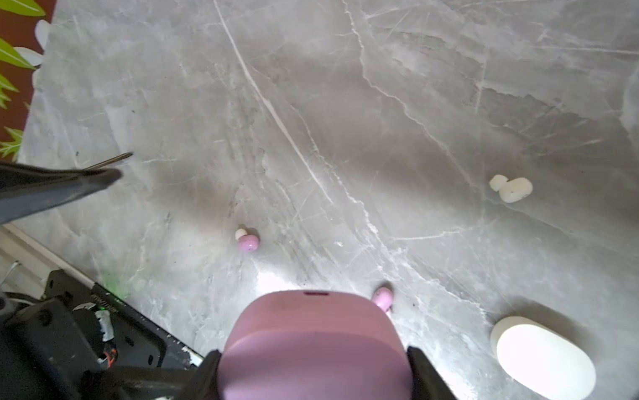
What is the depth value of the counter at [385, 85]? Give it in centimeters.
26.1
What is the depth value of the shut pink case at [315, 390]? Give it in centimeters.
8.5
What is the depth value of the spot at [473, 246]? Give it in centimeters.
23.8
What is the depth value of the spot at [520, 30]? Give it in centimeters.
23.5
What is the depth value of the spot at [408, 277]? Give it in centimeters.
25.0
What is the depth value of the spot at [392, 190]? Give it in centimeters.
25.6
